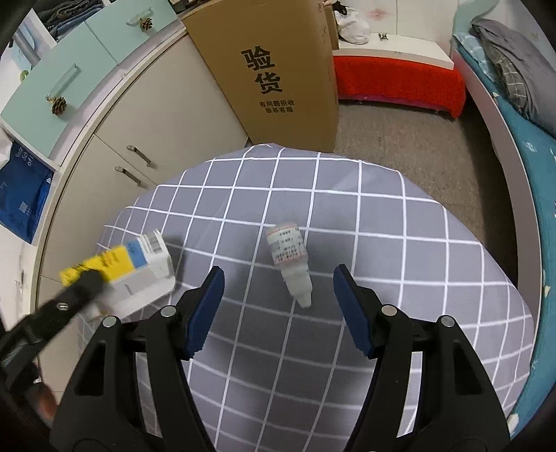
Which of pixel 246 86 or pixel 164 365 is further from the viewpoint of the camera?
pixel 246 86

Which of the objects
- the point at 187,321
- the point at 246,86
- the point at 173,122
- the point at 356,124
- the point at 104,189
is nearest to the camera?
the point at 187,321

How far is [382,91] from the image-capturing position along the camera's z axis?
0.93m

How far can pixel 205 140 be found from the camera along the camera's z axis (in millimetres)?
800

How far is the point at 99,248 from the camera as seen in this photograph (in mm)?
238

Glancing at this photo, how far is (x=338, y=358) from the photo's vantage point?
0.397 feet

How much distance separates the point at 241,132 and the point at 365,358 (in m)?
1.10

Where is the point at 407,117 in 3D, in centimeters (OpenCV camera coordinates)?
(74.5, -56.6, 99.8)

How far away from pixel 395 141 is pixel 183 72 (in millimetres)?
1032

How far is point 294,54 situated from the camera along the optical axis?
581 millimetres

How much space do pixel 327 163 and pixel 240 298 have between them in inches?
5.37

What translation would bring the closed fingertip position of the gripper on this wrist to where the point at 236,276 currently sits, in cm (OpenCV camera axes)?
(-3.6, 1.4, 3.7)

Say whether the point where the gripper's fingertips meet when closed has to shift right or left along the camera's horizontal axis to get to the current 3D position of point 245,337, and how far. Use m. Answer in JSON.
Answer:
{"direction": "left", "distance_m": 0.028}

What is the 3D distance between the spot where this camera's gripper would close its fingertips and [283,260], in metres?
0.01

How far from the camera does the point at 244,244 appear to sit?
176 millimetres

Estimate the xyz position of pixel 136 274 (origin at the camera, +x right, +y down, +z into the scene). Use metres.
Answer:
(-0.110, 0.046, 0.132)

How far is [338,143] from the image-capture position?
104.6 centimetres

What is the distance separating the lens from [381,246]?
0.473ft

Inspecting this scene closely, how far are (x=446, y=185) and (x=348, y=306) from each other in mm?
1062

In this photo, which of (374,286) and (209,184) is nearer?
(374,286)

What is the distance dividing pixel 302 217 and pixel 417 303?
113mm

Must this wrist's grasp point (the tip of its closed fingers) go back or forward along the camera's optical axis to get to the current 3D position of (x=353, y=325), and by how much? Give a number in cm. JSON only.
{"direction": "back", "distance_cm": 5.0}

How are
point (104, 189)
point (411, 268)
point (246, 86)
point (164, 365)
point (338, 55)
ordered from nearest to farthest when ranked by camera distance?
point (164, 365) < point (411, 268) < point (104, 189) < point (246, 86) < point (338, 55)

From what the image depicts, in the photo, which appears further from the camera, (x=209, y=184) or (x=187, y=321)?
(x=209, y=184)

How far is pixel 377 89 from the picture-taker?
92.8 centimetres

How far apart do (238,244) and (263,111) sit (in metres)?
0.85

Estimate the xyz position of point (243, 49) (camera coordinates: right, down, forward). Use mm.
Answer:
(-127, -578, 582)
